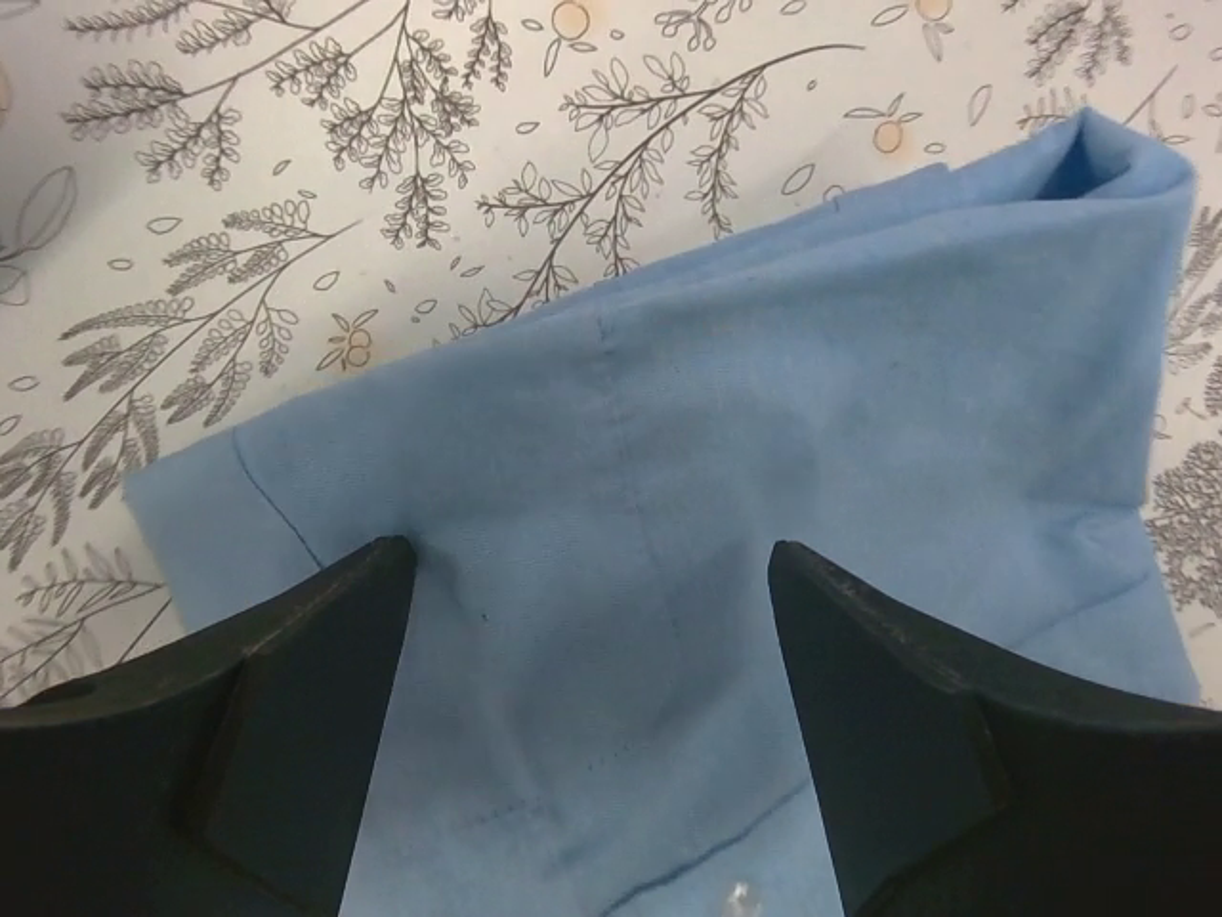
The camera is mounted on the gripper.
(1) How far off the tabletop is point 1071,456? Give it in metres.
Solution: Around 0.025 m.
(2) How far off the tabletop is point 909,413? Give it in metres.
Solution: Around 0.025 m.
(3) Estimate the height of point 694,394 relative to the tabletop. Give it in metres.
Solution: Around 0.029 m.
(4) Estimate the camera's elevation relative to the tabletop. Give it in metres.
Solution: Around 0.190 m.
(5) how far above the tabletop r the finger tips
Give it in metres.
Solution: Around 0.047 m.
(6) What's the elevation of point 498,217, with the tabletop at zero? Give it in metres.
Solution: Around 0.000 m.
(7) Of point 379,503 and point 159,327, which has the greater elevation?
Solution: Point 379,503.
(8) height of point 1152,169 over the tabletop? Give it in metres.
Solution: Around 0.030 m.
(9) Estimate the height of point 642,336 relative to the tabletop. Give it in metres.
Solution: Around 0.030 m.
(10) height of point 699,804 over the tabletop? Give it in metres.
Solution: Around 0.027 m.
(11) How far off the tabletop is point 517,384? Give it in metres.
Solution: Around 0.030 m.
